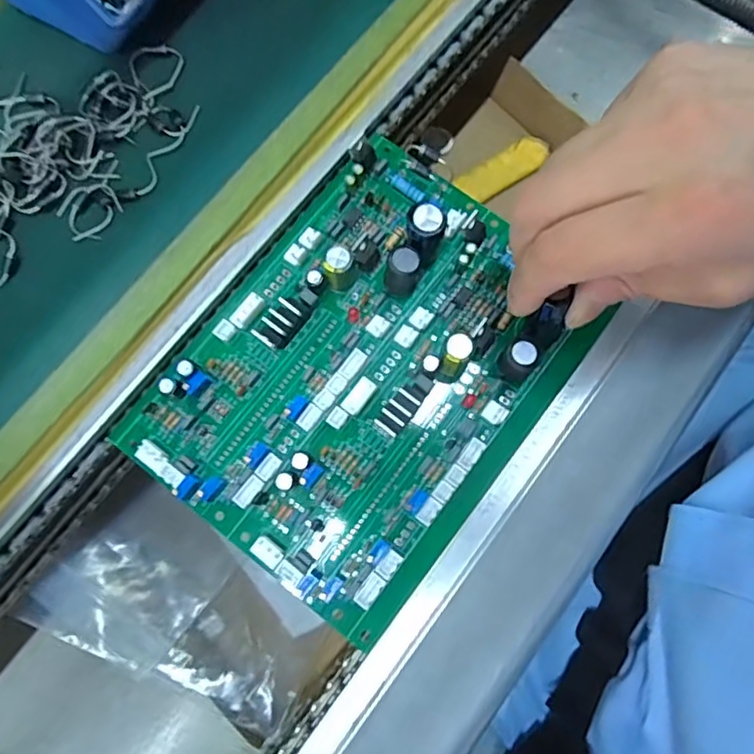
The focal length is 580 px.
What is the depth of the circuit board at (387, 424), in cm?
23.6
